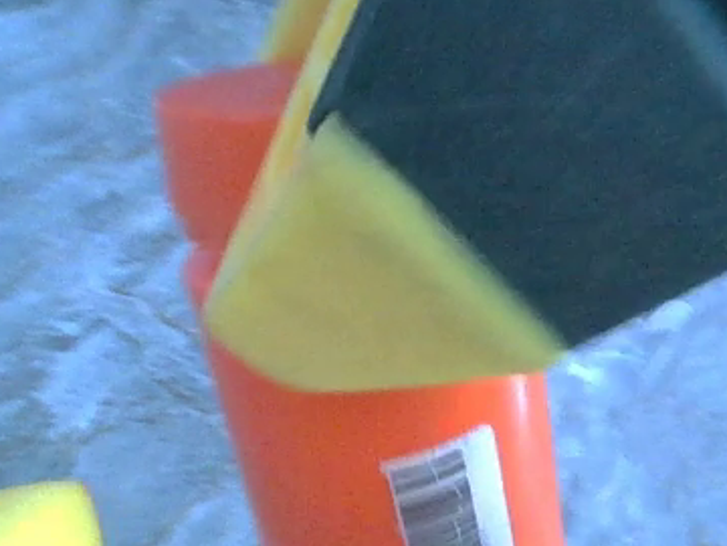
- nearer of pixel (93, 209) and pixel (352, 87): Pixel (352, 87).
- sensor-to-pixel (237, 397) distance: 4 in.
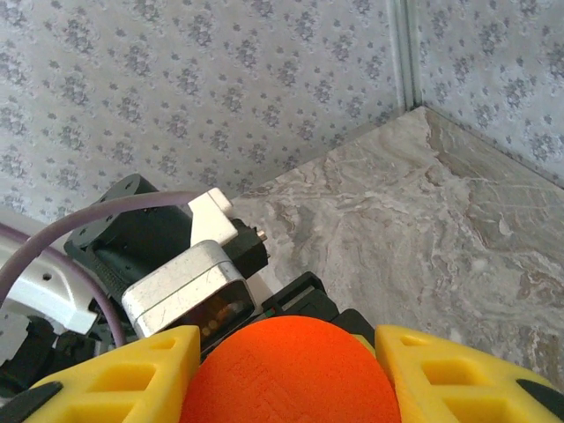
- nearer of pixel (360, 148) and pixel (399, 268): Pixel (399, 268).
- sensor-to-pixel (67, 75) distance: 22 in.
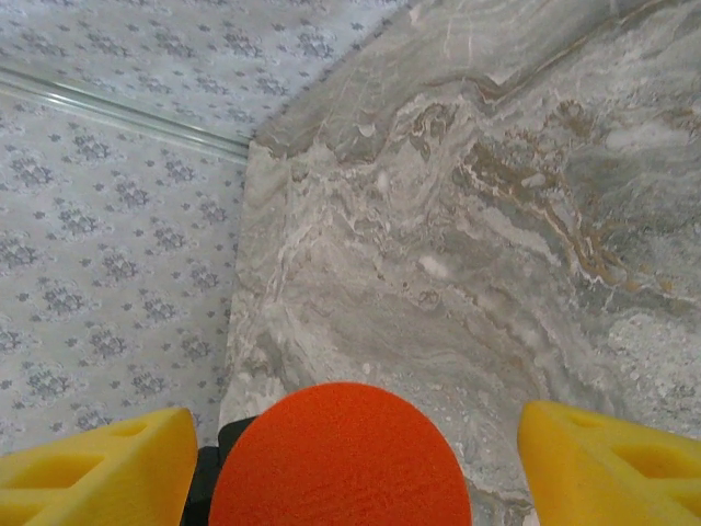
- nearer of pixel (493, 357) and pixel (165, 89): Pixel (493, 357).
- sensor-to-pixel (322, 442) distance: 3 in.
